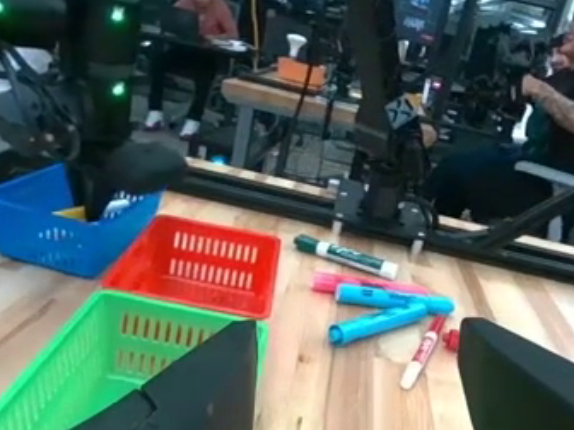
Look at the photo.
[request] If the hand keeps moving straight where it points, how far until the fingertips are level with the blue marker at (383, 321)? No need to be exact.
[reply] Approximately 14 inches.
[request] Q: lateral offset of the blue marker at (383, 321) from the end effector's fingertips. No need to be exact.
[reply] Right: 2 inches.
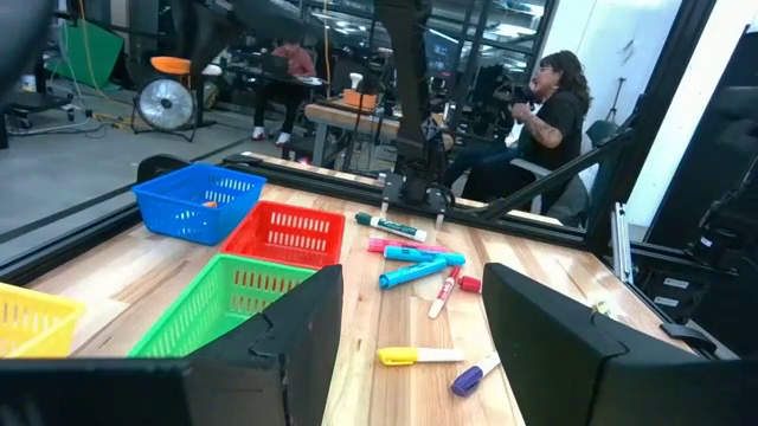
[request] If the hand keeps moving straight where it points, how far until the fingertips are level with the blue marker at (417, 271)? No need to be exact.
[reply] Approximately 14 inches.
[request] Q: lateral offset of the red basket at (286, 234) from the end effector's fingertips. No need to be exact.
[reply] Left: 5 inches.
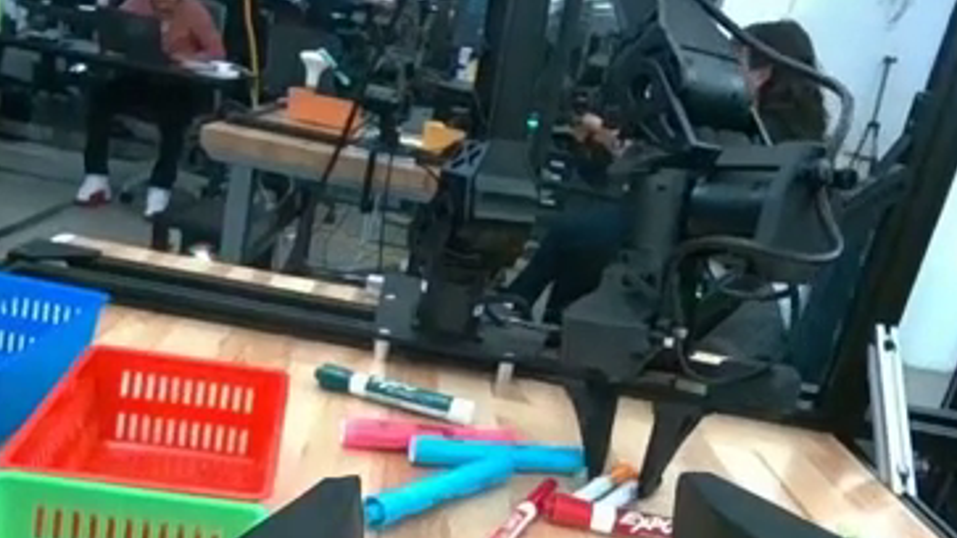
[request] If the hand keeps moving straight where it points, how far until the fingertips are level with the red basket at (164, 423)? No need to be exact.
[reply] Approximately 14 inches.
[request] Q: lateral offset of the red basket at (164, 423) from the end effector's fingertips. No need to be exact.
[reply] Left: 7 inches.
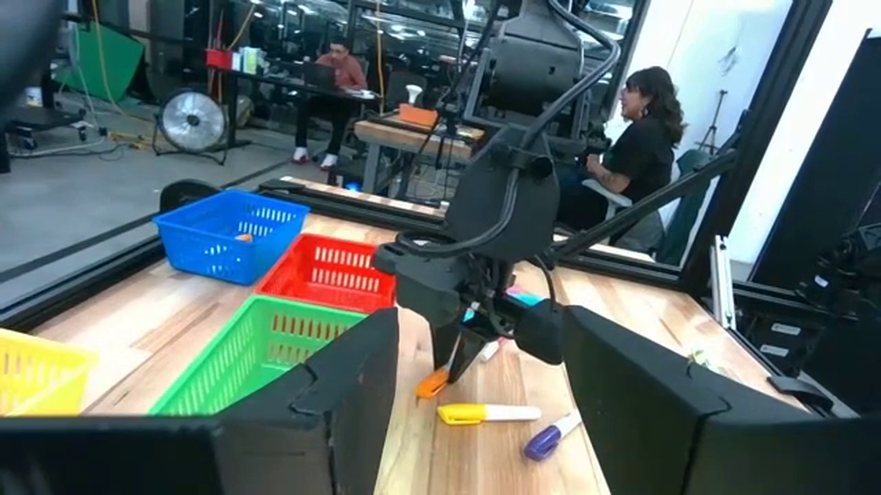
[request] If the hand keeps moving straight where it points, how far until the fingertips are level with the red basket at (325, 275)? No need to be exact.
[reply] Approximately 15 inches.
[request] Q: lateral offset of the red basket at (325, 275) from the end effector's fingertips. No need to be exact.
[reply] Left: 6 inches.
